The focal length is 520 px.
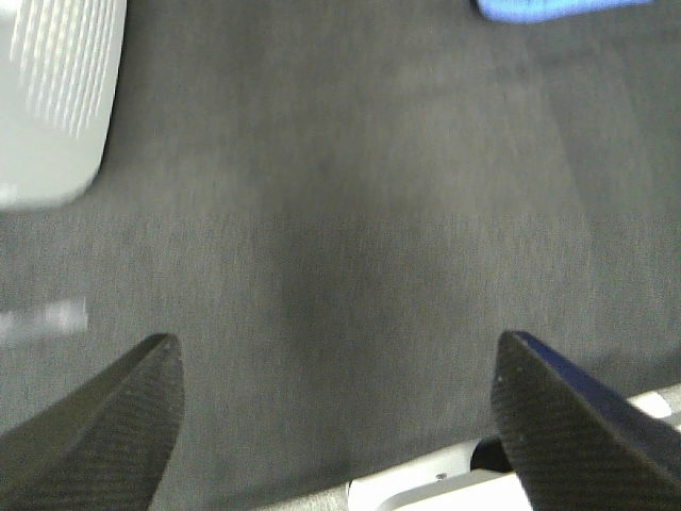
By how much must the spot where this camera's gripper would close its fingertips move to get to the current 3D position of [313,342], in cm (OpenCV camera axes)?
(-1.9, 5.1, 27.4)

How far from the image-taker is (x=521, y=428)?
10.7cm

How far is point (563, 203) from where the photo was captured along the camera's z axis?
0.415m

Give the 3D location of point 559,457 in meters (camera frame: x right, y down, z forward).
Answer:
(0.038, 0.039, 0.092)

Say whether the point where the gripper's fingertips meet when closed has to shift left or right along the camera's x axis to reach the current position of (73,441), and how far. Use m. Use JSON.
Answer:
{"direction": "left", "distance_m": 0.037}

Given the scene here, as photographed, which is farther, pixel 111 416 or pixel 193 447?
pixel 193 447

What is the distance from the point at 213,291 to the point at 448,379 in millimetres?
189

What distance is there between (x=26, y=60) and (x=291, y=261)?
209mm

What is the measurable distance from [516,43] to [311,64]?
0.544 ft

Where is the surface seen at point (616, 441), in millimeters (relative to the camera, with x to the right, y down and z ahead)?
(40, 30, 76)

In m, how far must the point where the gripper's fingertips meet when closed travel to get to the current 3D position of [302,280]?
0.279

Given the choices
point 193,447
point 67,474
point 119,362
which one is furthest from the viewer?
point 193,447

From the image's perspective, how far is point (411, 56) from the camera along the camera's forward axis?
42.0 centimetres

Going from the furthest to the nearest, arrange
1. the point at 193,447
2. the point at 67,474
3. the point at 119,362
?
the point at 193,447, the point at 119,362, the point at 67,474

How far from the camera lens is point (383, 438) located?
38.9cm

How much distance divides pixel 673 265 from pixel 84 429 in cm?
45.0

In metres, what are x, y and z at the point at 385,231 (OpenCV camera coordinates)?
(0.036, -0.001, 0.406)

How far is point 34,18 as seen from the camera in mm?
279

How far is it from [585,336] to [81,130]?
1.282ft

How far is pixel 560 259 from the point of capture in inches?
16.17

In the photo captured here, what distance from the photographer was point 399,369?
396 millimetres

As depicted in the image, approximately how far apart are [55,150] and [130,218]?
82 millimetres

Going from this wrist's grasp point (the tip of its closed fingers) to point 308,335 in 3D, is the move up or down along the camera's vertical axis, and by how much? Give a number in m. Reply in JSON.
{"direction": "down", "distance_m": 0.046}

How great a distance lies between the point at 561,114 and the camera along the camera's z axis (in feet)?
1.384

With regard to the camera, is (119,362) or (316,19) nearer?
(119,362)

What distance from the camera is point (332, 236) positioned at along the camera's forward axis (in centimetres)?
40.3

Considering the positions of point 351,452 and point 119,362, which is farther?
point 351,452
